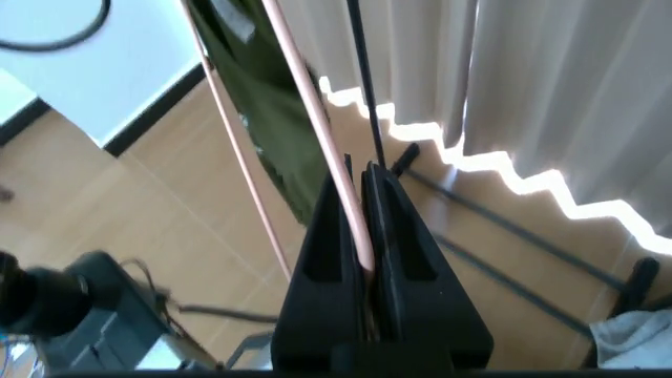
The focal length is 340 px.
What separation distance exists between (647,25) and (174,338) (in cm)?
89.8

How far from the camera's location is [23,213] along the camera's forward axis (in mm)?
1645

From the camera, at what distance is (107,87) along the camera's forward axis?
1.503m

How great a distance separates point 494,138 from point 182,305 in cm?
119.6

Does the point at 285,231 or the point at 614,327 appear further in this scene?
the point at 285,231

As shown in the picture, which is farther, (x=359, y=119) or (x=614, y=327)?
(x=359, y=119)

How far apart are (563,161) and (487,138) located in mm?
216

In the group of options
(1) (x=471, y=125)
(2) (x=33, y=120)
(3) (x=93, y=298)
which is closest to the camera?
(3) (x=93, y=298)

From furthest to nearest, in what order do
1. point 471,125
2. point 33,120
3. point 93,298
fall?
point 33,120 → point 471,125 → point 93,298

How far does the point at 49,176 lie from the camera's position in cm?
170.1

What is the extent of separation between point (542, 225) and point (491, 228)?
0.477ft

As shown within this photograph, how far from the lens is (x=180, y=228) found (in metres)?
1.358

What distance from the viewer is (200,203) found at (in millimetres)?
1384

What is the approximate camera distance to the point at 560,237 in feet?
3.335

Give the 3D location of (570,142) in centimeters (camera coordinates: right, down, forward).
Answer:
(63.1, -12.3, 90.8)

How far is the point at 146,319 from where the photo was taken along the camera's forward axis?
1.504 feet

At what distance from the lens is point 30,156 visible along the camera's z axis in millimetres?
1808

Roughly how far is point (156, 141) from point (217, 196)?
1.622 feet

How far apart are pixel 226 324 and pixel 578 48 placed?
121.0 centimetres

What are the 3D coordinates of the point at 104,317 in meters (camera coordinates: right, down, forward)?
(-0.318, 0.179, 0.471)

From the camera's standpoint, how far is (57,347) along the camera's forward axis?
1.516 ft

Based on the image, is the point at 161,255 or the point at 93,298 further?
the point at 161,255

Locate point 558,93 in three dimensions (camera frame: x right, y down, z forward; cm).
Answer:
(51.3, -21.6, 78.0)
